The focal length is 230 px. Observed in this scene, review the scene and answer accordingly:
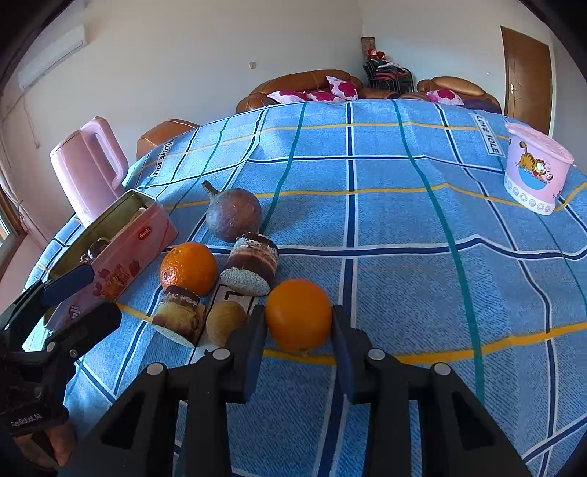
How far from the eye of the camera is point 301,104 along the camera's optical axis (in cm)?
33.2

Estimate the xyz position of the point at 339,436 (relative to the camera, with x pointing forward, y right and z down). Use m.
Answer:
(0.080, 0.021, 0.088)

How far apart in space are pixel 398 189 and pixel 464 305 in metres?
0.13

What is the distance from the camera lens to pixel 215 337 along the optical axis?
11.5 centimetres

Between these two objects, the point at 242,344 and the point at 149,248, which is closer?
the point at 242,344

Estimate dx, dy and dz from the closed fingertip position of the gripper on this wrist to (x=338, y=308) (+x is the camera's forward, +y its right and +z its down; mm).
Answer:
(-19, 20, -9)

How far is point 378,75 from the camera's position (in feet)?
8.48

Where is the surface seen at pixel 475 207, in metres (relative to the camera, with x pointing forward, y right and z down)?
(0.159, 0.169, -0.043)

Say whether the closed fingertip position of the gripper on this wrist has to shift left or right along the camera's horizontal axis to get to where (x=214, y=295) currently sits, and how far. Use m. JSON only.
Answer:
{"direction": "left", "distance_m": 0.061}

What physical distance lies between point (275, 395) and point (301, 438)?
0.03 meters

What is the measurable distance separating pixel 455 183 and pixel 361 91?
3375mm

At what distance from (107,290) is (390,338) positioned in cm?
24.8

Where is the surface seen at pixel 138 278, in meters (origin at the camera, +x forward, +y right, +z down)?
(0.191, -0.164, 0.027)

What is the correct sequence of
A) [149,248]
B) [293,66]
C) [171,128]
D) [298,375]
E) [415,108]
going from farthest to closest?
[293,66]
[171,128]
[415,108]
[149,248]
[298,375]

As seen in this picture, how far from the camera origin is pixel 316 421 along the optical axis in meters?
0.09

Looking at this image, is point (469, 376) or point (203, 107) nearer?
point (469, 376)

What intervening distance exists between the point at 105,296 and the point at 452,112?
0.53 meters

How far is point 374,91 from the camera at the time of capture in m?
2.52

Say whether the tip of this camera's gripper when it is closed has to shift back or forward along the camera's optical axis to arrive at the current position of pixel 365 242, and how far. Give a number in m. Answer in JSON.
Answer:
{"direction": "forward", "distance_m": 0.032}

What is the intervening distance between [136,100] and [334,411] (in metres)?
2.52

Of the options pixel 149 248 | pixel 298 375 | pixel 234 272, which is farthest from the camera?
pixel 149 248

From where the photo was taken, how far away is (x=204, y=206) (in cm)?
25.1

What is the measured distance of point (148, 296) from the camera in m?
0.17

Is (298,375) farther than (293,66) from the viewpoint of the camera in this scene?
No

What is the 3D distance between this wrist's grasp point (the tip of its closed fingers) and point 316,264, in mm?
43

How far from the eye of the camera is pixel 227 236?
0.576 ft

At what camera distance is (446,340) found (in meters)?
0.10
